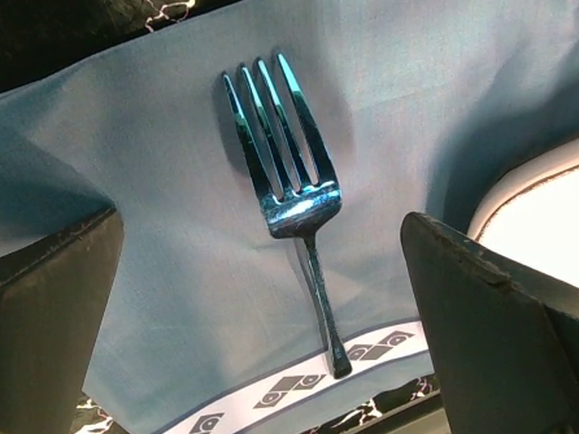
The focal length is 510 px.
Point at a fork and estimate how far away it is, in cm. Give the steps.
Position in the image: (295, 215)
Opposite edges: (268, 228), (340, 205)
Size in pixels = sqrt((340 - 268)^2 + (228 - 205)^2) = 76 px
Physical size: about 2.3 cm
Distance from the camera = focal length * physical size / size in pixels = 510 * 2.3 / 76 = 15.4 cm
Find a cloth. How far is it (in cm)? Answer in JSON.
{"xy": [451, 56], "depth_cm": 15.3}
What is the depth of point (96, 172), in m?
0.138
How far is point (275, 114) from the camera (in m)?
0.141
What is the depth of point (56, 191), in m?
0.137
